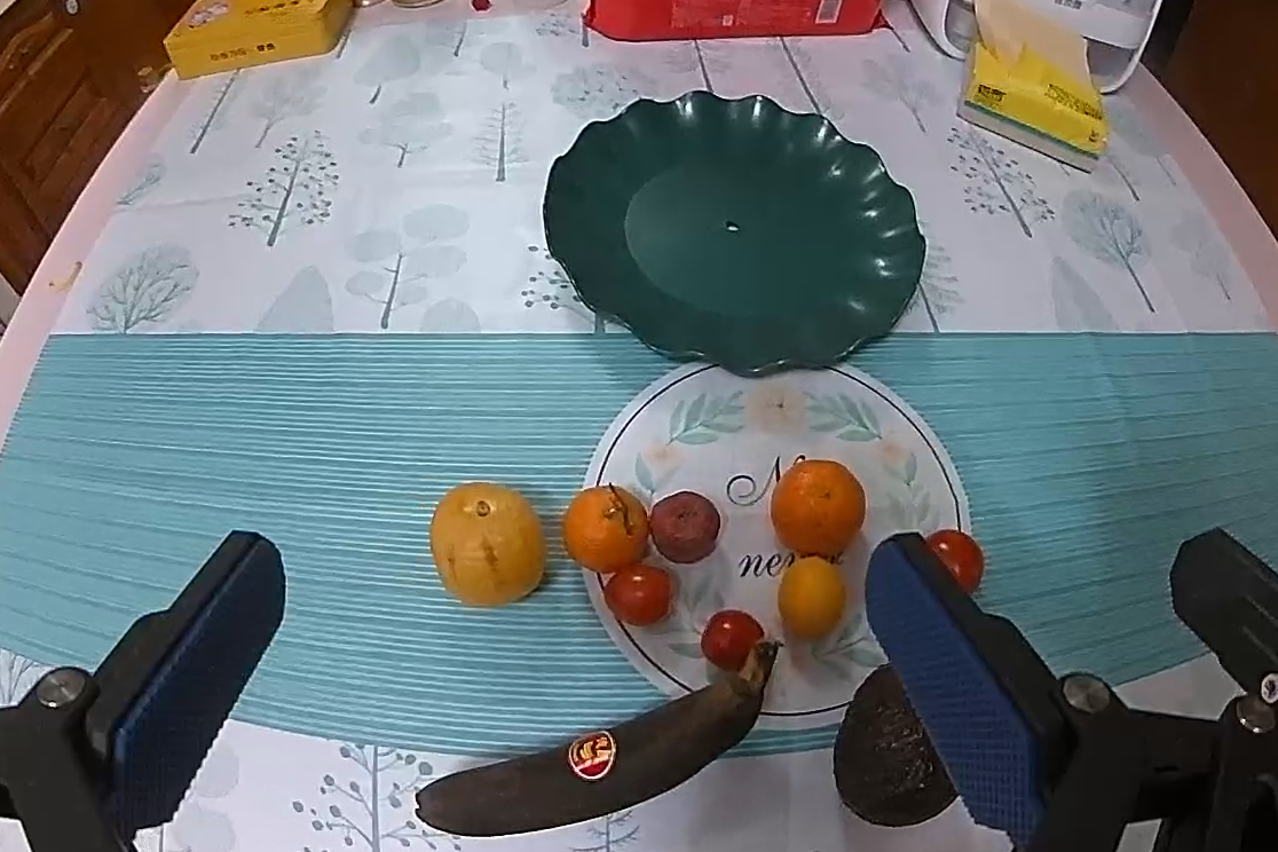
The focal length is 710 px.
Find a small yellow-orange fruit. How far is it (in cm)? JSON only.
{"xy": [810, 596], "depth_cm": 28.1}
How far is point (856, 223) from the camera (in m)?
0.43
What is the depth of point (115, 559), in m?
0.32
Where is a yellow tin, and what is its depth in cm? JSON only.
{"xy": [258, 22], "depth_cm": 58.3}
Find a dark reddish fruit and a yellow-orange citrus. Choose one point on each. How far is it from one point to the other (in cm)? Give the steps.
Dark reddish fruit: at (683, 525), depth ~ 30.6 cm
Yellow-orange citrus: at (487, 543), depth ~ 28.1 cm
Difference in the image plane ~ 8.5 cm
Depth difference = 30.6 - 28.1 = 2.5 cm
Distance = sqrt(difference in the image plane**2 + depth difference**2) = sqrt(8.5**2 + 2.5**2) = 8.9 cm
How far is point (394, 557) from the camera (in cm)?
32.7
